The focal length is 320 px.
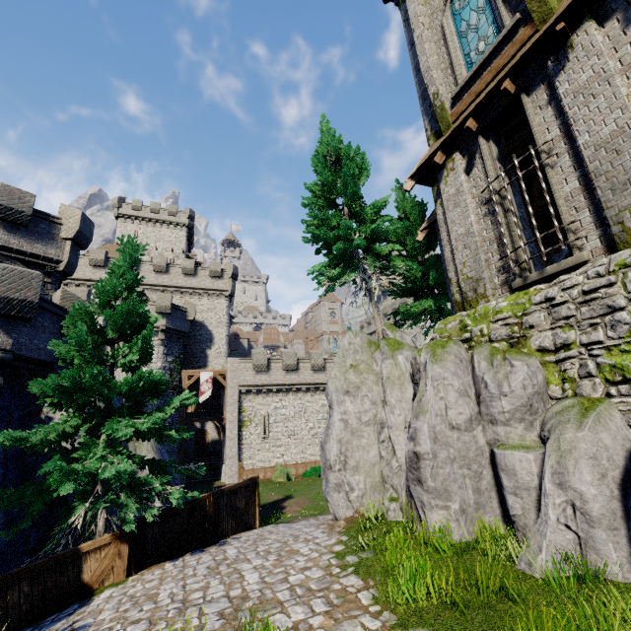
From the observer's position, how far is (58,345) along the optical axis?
9.90 metres

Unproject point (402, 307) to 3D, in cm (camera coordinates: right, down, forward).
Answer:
(494, -47, 1786)

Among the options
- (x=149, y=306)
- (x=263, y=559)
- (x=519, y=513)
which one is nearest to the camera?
(x=519, y=513)

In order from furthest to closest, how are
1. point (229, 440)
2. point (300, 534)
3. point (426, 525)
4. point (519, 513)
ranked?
point (229, 440), point (300, 534), point (426, 525), point (519, 513)

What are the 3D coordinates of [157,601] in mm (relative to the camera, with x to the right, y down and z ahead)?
(-2782, 5036, 5547)

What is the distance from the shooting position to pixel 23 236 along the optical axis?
53.1 feet

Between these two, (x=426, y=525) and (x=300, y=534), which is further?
(x=300, y=534)

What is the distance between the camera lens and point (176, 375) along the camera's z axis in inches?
1247

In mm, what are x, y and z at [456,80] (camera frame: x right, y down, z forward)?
(4733, -7867, 10555)

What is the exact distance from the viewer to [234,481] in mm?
27125

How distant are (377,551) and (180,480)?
2587 centimetres

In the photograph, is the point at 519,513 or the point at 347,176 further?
the point at 347,176

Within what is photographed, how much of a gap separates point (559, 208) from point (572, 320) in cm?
274

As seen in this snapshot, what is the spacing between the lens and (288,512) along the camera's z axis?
1878 cm

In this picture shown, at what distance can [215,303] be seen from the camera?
3769 cm

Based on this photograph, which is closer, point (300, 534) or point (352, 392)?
point (300, 534)

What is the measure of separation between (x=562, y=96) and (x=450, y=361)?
22.0 feet

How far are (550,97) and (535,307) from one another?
207 inches

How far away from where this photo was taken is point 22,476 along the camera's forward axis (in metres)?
10.9

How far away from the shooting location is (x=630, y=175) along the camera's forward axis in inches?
241

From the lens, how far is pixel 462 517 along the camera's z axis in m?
6.12

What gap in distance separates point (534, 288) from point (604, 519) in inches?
195

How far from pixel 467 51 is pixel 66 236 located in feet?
67.5
